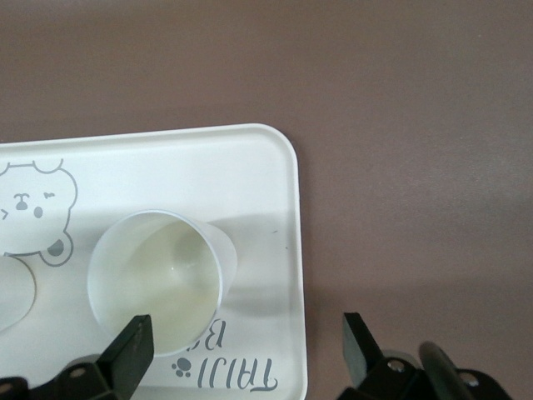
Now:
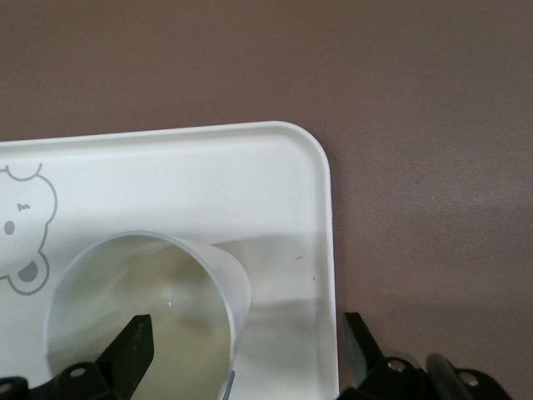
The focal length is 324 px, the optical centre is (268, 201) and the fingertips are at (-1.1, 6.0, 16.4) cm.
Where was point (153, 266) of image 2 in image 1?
[162, 238]
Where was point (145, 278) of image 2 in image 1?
[155, 249]
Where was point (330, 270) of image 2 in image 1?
[298, 241]
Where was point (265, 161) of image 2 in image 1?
[247, 155]
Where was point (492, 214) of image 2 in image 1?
[424, 195]
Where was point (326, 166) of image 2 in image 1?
[294, 159]
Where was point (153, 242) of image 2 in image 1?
[161, 219]
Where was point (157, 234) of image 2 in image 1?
[165, 214]
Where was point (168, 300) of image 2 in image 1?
[175, 265]
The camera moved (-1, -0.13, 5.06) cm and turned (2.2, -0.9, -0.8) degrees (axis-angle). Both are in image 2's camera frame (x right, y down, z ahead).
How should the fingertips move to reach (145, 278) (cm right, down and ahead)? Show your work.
In image 1: (155, 249)
Lens distortion: small
Without the rotation = (155, 249) rotated by (-2.2, 0.9, 0.8) degrees = (159, 260)
Parallax in y = 260 - 278 = -18 px
Pixels from centre = 260 - 201 = 59 px
Depth = (focal length × move down - pixels from centre × move ahead) / parallax = (324 × (-0.13) - 59 × 5.06) / (-18) = (-42.12 - 298.54) / (-18) = -340.66 / (-18) = 18.9 cm
Right of the camera ≈ -7.3 cm
Down from the camera ≈ 4.6 cm
Offset = (right, down, depth) - fingertips = (-7.3, 4.6, 18.9) - (-1.1, 6.0, 16.4) = (-6.2, -1.4, 2.5) cm
Between the fingers? no
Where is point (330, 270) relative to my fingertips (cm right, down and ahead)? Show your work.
In image 1: (298, 241)
Lens distortion: small
Without the rotation = (298, 241) rotated by (-2.2, 0.9, 0.8) degrees = (303, 254)
Parallax in x = 303 - 330 = -27 px
Pixels from centre = 303 - 268 = 35 px
Depth = (focal length × move right - pixels from centre × move ahead) / parallax = (324 × (-1) - 35 × 5.06) / (-27) = (-324 - 177.1) / (-27) = -501.1 / (-27) = 18.6 cm
Right of the camera = (x - centre x) × depth / focal length = (330 - 268) × 18.6 / 324 = 3.6 cm
Down from the camera = (y - centre y) × depth / focal length = (270 - 201) × 18.6 / 324 = 4.0 cm
Offset = (right, down, depth) - fingertips = (3.6, 4.0, 18.6) - (-1.1, 6.0, 16.4) = (4.7, -2.0, 2.2) cm
Between the fingers? no
